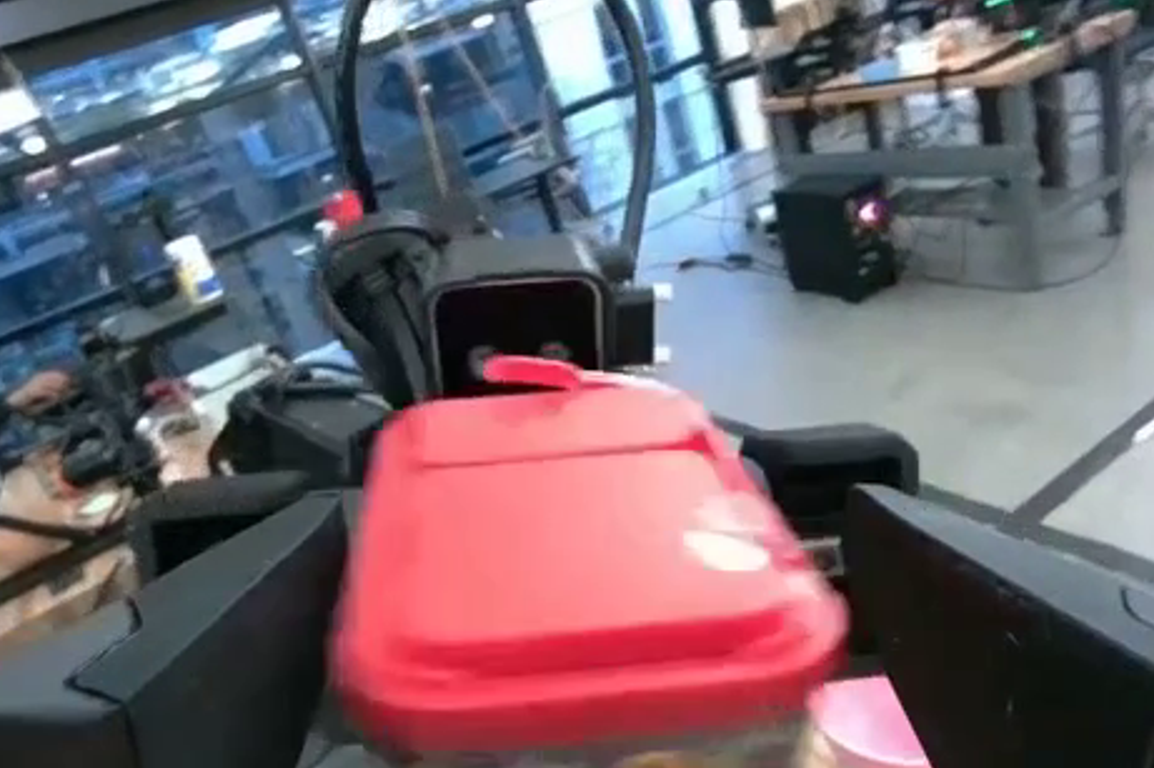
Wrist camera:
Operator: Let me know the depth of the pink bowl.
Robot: The camera is 63.8 cm from the pink bowl.
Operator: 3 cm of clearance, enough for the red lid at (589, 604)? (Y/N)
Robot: N
